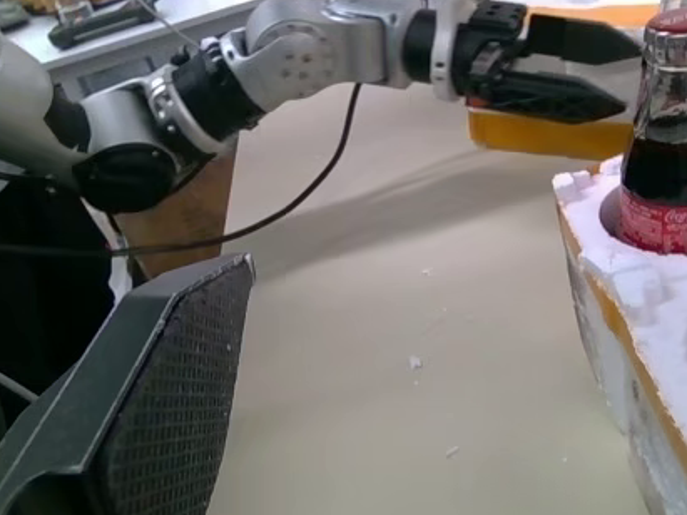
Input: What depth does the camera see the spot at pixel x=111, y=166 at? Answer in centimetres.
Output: 46.4 centimetres
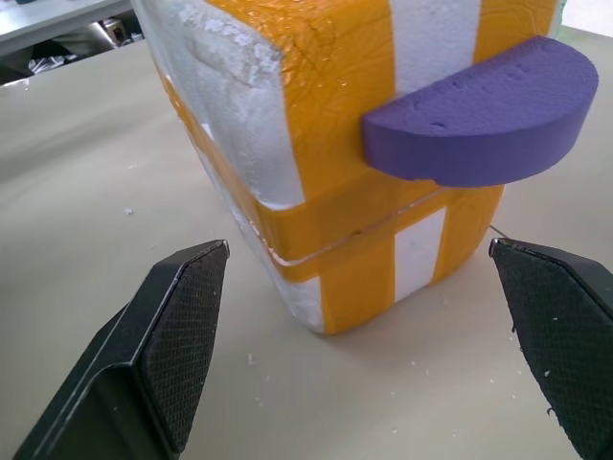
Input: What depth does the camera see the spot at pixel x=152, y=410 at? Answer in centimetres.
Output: 6.1 centimetres
